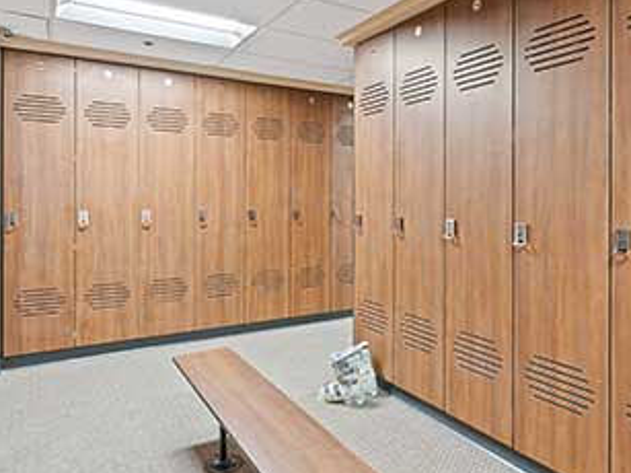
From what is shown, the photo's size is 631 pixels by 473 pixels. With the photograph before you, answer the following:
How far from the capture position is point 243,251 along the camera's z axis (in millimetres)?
5680

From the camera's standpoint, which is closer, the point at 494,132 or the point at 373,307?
the point at 494,132

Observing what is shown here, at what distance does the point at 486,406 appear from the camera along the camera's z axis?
3.07 metres

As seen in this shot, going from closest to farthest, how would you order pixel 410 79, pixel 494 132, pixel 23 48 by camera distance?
pixel 494 132 → pixel 410 79 → pixel 23 48

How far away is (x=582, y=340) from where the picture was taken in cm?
245

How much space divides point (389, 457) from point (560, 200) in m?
1.74

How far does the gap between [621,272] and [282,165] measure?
4.09 meters

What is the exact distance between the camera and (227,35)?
13.6 ft

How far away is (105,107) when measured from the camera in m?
4.85

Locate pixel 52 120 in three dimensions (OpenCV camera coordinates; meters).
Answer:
(-2.34, -1.06, 4.66)

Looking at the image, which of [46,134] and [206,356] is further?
[46,134]

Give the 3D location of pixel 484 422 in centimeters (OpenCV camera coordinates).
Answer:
(103, 111, 309)

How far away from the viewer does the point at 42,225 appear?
4693 mm

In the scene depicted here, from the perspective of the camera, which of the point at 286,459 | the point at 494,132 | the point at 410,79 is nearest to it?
the point at 286,459

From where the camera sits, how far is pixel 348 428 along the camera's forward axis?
134 inches

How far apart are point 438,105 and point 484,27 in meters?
0.57

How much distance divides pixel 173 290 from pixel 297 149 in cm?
207

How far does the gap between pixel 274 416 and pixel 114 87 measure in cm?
370

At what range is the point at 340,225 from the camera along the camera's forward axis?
20.6 ft

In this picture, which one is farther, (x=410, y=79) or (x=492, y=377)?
(x=410, y=79)

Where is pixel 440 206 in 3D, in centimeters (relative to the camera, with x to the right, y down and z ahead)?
(85, -21, 336)

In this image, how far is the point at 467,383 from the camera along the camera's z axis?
3203mm

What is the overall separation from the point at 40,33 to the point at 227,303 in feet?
9.99
